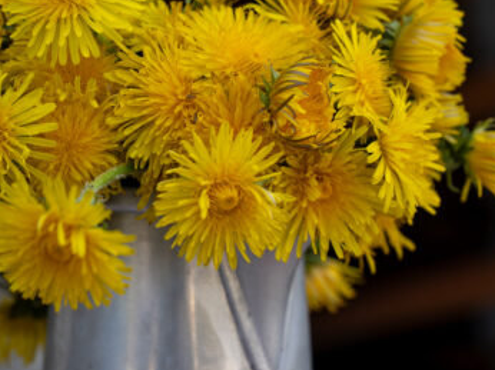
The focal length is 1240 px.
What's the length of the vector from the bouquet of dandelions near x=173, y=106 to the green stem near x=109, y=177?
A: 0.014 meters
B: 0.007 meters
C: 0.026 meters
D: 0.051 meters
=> C: 0.026 meters
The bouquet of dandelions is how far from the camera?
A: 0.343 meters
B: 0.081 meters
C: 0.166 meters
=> A: 0.343 meters
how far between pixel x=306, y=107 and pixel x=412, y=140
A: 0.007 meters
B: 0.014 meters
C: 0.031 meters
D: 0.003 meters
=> C: 0.031 meters
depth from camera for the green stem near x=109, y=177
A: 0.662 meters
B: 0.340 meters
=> B: 0.340 meters
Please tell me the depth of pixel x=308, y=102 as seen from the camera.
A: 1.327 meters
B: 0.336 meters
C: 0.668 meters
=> B: 0.336 meters
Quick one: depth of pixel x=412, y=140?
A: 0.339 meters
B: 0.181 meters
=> A: 0.339 meters
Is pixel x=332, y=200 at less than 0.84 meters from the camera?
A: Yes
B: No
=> A: Yes
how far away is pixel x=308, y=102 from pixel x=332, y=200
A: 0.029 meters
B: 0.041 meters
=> A: 0.029 meters
